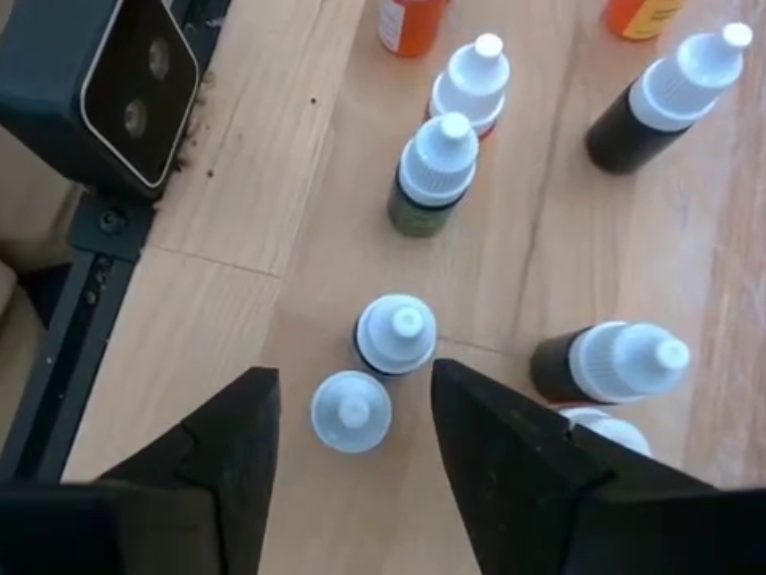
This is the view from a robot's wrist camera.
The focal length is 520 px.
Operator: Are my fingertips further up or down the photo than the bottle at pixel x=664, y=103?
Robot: down
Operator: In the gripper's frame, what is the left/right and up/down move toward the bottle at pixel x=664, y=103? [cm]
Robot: right: 7.6, up: 5.5
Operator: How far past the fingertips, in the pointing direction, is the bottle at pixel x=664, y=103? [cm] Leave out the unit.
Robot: 3.7
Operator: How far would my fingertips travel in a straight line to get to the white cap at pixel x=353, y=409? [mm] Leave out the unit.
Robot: 7
